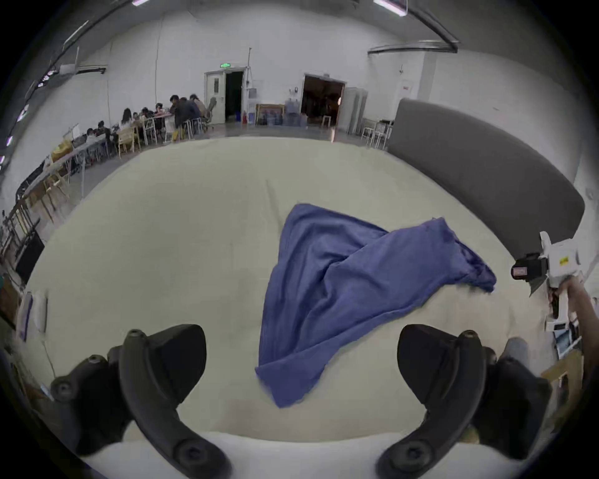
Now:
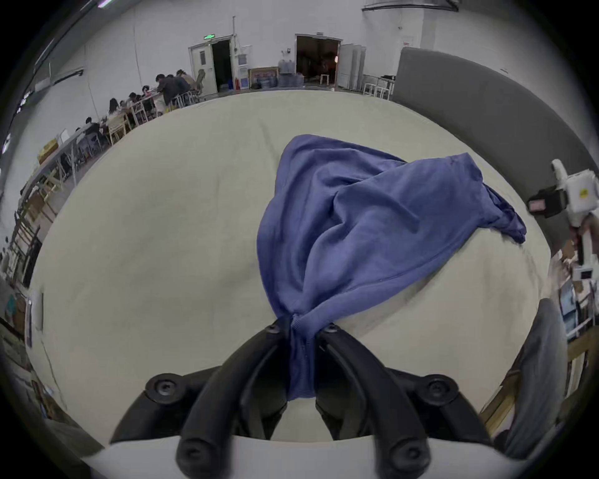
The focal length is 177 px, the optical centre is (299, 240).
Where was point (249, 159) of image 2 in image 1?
[256, 220]
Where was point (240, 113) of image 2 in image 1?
[247, 161]
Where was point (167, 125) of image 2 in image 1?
[175, 159]
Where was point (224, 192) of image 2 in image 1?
[235, 252]
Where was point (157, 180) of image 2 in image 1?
[171, 224]
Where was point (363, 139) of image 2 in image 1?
[354, 203]
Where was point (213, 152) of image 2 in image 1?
[224, 206]
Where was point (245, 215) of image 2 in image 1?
[253, 277]
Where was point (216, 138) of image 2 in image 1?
[226, 189]
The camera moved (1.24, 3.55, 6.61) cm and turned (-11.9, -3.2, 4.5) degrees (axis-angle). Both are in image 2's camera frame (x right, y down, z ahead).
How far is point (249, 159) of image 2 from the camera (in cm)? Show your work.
Same point in image 1: (256, 220)
Lens distortion: too large to triangulate
Estimated depth: about 29.1 cm
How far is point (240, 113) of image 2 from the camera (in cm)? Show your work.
Same point in image 1: (247, 161)
Lens distortion: too large to triangulate
Estimated depth: about 50.3 cm
